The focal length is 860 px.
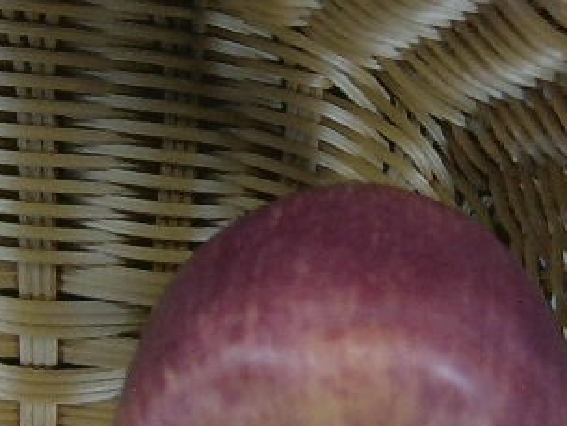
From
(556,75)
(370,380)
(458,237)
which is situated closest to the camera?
(370,380)

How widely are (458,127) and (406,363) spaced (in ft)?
0.324

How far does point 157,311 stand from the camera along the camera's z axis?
139mm

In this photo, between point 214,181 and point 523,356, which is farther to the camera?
point 214,181

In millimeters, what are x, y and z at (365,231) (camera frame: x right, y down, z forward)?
(12, 3, 131)

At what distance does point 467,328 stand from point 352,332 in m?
0.016

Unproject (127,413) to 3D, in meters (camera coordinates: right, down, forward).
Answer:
(-0.022, 0.028, 0.125)

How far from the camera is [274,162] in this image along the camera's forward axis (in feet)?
0.659

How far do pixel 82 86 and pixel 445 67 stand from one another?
0.261 ft

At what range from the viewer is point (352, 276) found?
122mm

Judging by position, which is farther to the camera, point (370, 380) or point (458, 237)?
point (458, 237)

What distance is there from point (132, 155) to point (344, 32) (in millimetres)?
55

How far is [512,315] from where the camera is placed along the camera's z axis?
4.94 inches

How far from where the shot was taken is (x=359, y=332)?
11.4 cm

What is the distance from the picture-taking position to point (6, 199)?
0.639ft

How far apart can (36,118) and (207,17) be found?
0.145 feet

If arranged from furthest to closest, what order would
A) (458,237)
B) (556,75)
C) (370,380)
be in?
(556,75) > (458,237) > (370,380)

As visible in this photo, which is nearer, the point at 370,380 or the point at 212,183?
the point at 370,380

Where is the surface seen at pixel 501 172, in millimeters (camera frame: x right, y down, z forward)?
(51, -10, 202)

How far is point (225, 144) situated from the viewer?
19.8 centimetres

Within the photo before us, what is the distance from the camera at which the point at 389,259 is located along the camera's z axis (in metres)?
0.125

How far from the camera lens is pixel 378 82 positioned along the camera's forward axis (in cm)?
20.2

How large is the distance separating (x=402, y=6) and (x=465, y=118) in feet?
0.141
